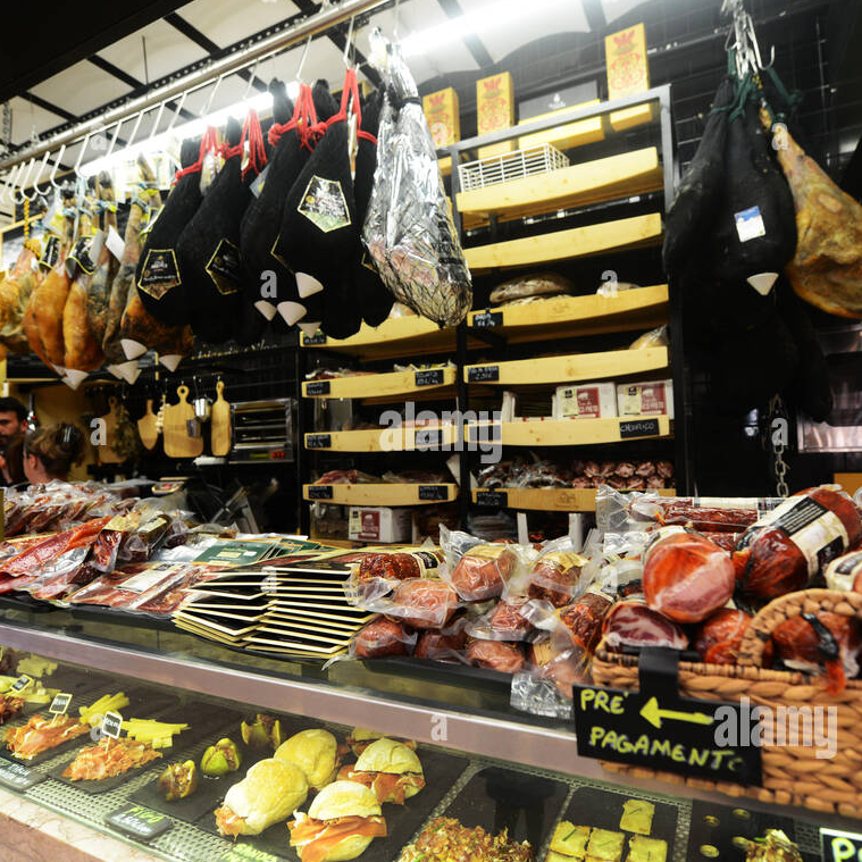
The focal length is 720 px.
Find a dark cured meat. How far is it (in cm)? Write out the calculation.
Location: (796, 542)
Edge pixels: (720, 604), (852, 501)
Size in the image = √((852 - 720)² + (604 - 501)²) = 167 px
True size ≈ 16.1 cm
Distance = focal length × true size / size in the image = 720 × 16.1 / 167 = 69.4 cm
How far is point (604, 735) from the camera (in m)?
0.631
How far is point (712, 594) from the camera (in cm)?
63.0
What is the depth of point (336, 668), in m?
0.866
